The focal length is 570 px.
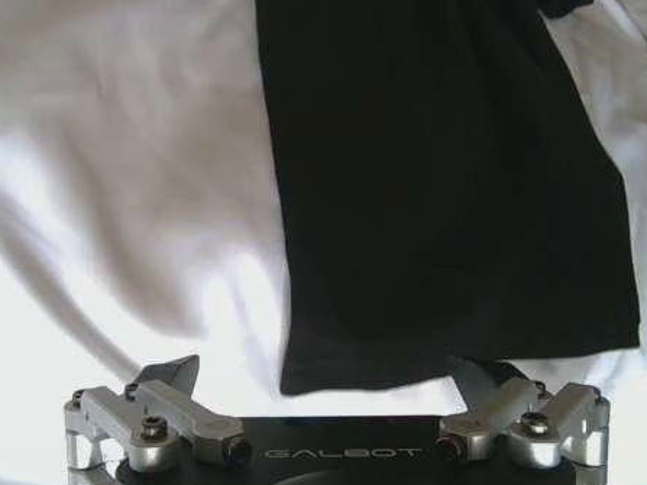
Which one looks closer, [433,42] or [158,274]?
[158,274]

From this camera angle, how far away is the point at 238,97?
0.274m

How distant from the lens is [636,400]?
18.43 inches

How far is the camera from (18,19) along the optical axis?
0.221 m

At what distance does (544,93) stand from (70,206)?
36.4 cm

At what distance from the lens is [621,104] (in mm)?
604

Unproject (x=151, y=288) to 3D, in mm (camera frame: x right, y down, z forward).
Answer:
(-69, 19, 224)

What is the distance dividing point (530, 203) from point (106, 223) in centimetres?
26.9

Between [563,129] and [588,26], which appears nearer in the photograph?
[563,129]

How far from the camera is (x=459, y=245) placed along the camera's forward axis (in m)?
0.329

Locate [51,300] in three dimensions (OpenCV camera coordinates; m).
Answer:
(-0.098, 0.021, 0.199)

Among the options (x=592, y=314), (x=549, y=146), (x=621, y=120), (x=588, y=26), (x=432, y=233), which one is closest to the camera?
(x=432, y=233)

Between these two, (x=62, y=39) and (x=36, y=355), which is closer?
(x=36, y=355)

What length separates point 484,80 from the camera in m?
0.430

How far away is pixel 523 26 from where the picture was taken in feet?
1.673

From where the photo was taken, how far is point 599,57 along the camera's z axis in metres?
0.648

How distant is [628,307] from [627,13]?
70.2 cm

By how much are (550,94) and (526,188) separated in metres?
0.108

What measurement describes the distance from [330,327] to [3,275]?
0.468 feet

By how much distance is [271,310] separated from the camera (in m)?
0.255

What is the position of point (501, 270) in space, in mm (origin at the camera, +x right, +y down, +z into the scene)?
(105, 16, 343)

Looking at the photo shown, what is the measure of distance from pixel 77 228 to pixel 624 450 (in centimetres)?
48.6

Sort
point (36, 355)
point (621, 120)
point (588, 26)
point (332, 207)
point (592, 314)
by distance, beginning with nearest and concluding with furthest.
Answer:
point (36, 355) < point (332, 207) < point (592, 314) < point (621, 120) < point (588, 26)
